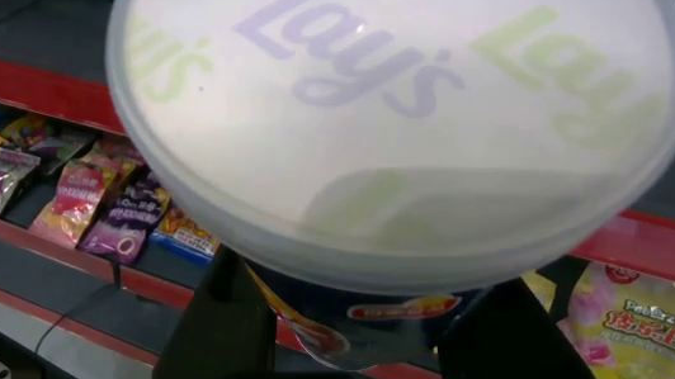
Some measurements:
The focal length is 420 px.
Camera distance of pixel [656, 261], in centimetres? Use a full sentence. The z-distance from the camera to pixel [656, 261] is 28.5 centimeters.
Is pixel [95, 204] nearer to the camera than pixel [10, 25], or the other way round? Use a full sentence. Between pixel [10, 25] and pixel [95, 204], the one closer to the camera is pixel [10, 25].
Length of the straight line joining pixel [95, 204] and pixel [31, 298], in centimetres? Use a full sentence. The distance of pixel [95, 204] from pixel [31, 298] is about 54.1 centimeters.
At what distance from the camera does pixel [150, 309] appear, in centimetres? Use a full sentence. From where the picture was taken, pixel [150, 309] is about 105.7 centimeters away.
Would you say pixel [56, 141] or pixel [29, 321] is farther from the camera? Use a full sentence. Between pixel [29, 321] and pixel [56, 141], the one that lies farther from the camera is pixel [29, 321].
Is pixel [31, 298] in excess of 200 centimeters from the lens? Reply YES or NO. NO
